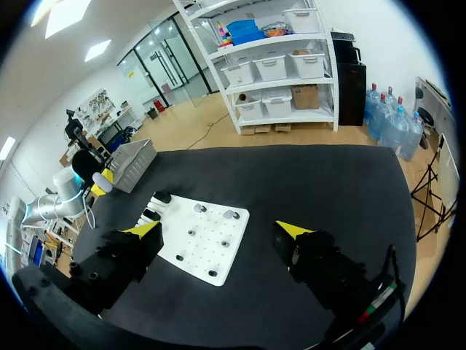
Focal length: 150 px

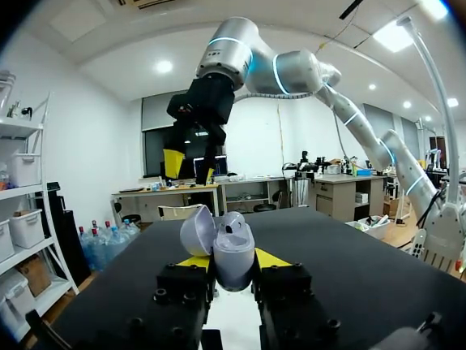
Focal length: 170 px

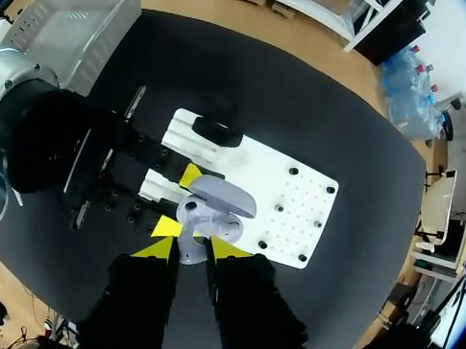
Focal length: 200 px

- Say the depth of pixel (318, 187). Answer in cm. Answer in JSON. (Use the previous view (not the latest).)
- {"answer_cm": 190.7}
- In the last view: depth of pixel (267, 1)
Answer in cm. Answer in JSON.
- {"answer_cm": 115.8}
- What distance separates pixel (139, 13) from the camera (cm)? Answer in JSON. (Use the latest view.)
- {"answer_cm": 27.3}
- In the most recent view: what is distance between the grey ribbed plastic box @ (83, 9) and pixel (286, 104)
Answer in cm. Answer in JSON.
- {"answer_cm": 50.3}
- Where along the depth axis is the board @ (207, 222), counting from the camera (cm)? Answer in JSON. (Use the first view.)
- {"answer_cm": 30.7}
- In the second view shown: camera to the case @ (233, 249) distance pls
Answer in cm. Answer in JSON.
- {"answer_cm": 9.1}
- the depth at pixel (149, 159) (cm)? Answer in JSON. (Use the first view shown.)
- {"answer_cm": 58.3}
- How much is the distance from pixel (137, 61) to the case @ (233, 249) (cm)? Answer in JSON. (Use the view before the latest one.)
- {"answer_cm": 249.1}
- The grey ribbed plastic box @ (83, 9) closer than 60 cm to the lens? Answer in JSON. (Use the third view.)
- {"answer": true}
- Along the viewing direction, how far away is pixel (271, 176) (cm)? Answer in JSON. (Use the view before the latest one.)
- {"answer_cm": 273.7}
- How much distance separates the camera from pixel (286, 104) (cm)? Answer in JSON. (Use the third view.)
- {"answer_cm": 31.9}
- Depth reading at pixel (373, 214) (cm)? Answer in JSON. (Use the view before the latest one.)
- {"answer_cm": 161.1}
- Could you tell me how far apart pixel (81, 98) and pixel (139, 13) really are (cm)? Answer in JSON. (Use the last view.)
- {"answer_cm": 20.5}
